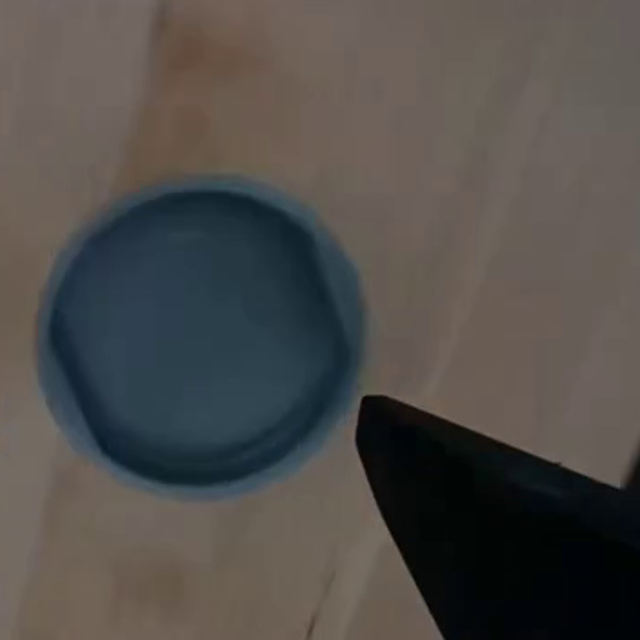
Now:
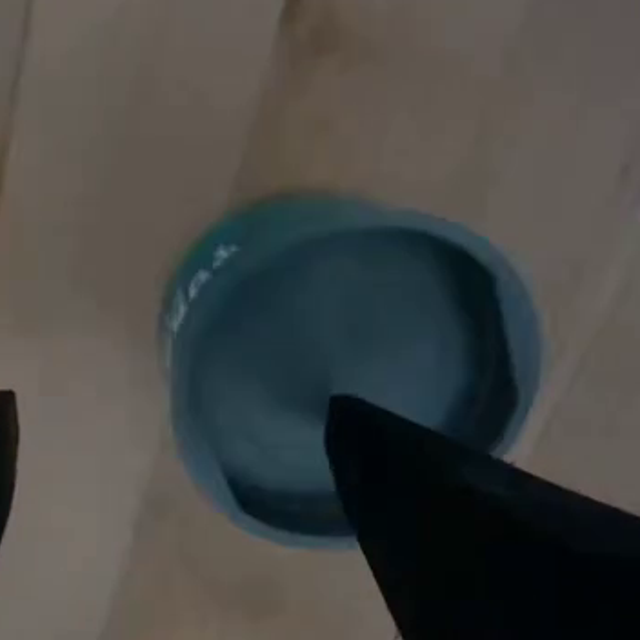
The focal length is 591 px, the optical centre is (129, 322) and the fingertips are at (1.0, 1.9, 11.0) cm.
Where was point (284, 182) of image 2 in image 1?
[158, 178]
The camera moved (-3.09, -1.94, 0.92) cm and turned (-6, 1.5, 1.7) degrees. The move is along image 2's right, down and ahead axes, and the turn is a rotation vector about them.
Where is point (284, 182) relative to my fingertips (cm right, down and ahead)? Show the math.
Match in image 1: (158, 178)
Lens distortion: small
With the camera's turn undone = (158, 178) rotated by (6, -1.5, -1.7) degrees = (138, 110)
Parallax in x = 138 − 284 = -146 px
Pixels from centre = 138 − 129 = 9 px
Depth = (focal length × move right − pixels from centre × move ahead) / parallax = (591 × (-3.09) − 9 × 0.92) / (-146) = (-1826.19 − 8.28) / (-146) = -1834.47 / (-146) = 12.6 cm
Right of the camera = (x − centre x) × depth / focal length = (284 − 129) × 12.6 / 591 = 3.3 cm
Down from the camera = (y − centre y) × depth / focal length = (182 − 322) × 12.6 / 591 = -3.0 cm
Offset = (right, down, depth) − fingertips = (3.3, -3.0, 12.6) − (1.0, 1.9, 11.0) = (2.3, -4.9, 1.6) cm
Between the fingers? no
